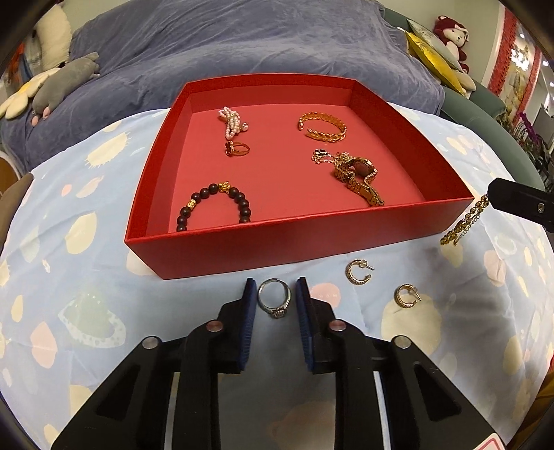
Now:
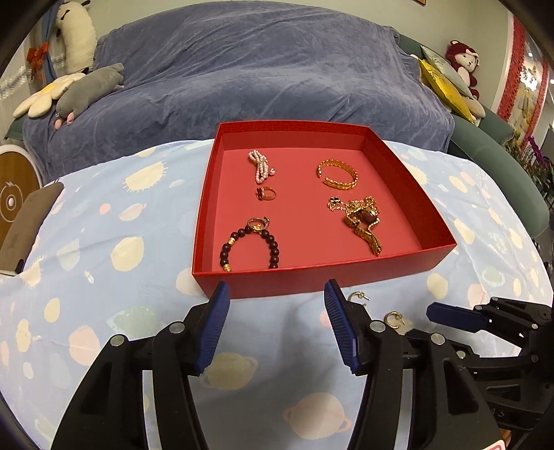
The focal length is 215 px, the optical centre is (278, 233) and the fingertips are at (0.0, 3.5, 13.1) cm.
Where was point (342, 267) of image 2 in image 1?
[334, 220]
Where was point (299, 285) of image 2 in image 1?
[275, 251]
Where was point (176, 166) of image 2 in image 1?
[140, 135]
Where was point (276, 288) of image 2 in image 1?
[243, 256]
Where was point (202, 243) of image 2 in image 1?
[149, 205]
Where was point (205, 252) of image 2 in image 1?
[154, 217]
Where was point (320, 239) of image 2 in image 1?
[304, 195]
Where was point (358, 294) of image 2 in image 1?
[358, 263]
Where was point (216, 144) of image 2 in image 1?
[180, 102]
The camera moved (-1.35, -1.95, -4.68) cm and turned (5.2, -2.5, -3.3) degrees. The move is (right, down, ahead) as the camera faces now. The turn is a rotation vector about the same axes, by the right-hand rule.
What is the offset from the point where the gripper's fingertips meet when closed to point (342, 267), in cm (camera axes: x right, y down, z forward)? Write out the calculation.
Match in image 1: (334, 220)
Lens distortion: small
Corrected for the turn = (334, 220) rotated by (-5.2, 2.5, 3.3) degrees = (344, 243)
Parallax in y = 243 − 267 = -24 px
Pixels from centre = 243 − 233 = 10 px
Depth = (focal length × move down − pixels from centre × move ahead) ÷ parallax = (215 × (-1.95) − 10 × (-4.68)) ÷ (-24) = (-419.25 − (-46.8)) ÷ (-24) = -372.45 ÷ (-24) = 15.5 cm
Right of the camera ≈ 4.8 cm
Down from the camera ≈ 2.6 cm
Offset = (right, down, depth) − fingertips = (4.8, 2.6, 15.5) − (0.0, 3.5, 13.1) = (4.8, -0.9, 2.4) cm
Is that point where the fingertips would close? no
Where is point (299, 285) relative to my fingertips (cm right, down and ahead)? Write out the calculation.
Match in image 1: (275, 251)
Lens distortion: small
Corrected for the turn = (275, 251) rotated by (-5.2, 2.5, 3.3) degrees = (283, 271)
Parallax in x = 283 − 299 = -16 px
Pixels from centre = 283 − 278 = 5 px
Depth = (focal length × move right − pixels from centre × move ahead) ÷ parallax = (215 × (-1.35) − 5 × (-4.68)) ÷ (-16) = (-290.25 − (-23.4)) ÷ (-16) = -266.85 ÷ (-16) = 16.7 cm
Right of the camera = (x − centre x) × depth ÷ focal length = (299 − 278) × 16.7 ÷ 215 = 1.6 cm
Down from the camera = (y − centre y) × depth ÷ focal length = (285 − 233) × 16.7 ÷ 215 = 4.0 cm
Offset = (right, down, depth) − fingertips = (1.6, 4.0, 16.7) − (0.0, 3.5, 13.1) = (1.6, 0.5, 3.6) cm
Is that point where the fingertips would close? no
